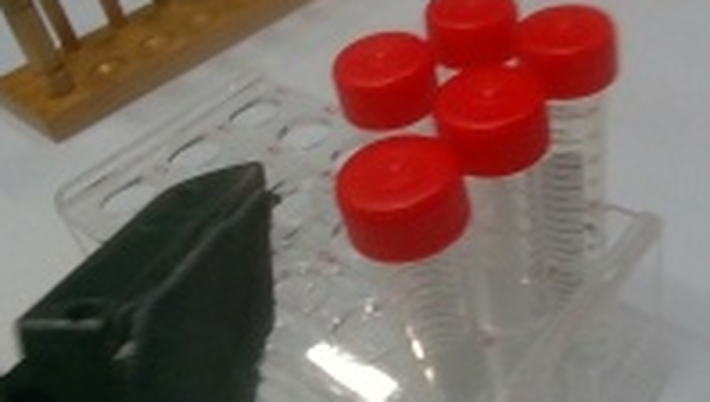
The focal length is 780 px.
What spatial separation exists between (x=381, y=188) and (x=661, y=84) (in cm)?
26.3

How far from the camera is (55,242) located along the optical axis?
0.350 meters

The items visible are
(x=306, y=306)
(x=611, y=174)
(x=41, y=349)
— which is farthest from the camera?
(x=611, y=174)

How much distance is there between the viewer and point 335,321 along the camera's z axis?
0.602 ft

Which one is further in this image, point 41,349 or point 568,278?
point 568,278

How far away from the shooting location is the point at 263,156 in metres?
0.240

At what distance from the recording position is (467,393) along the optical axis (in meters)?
0.159

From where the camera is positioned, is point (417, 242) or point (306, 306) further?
point (306, 306)

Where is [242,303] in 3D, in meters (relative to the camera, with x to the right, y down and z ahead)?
(-0.012, 0.011, 0.089)

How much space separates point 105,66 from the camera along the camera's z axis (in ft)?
1.435

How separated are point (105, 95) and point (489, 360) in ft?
1.021

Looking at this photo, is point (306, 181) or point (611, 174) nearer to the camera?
point (306, 181)

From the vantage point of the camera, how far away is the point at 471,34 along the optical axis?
0.160m

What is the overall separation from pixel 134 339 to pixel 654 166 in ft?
0.890

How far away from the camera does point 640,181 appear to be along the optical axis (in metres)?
0.297

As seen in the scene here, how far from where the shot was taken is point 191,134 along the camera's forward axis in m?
0.255

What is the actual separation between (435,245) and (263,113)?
0.144m

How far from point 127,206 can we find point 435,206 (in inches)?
5.39

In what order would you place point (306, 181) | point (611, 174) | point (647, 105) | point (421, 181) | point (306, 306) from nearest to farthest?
point (421, 181) < point (306, 306) < point (306, 181) < point (611, 174) < point (647, 105)

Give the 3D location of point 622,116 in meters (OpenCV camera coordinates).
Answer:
(0.118, -0.037, 0.330)

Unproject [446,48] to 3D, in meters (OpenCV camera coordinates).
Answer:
(0.020, -0.032, 0.164)

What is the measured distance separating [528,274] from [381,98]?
0.183ft

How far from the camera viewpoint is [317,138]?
0.799 ft
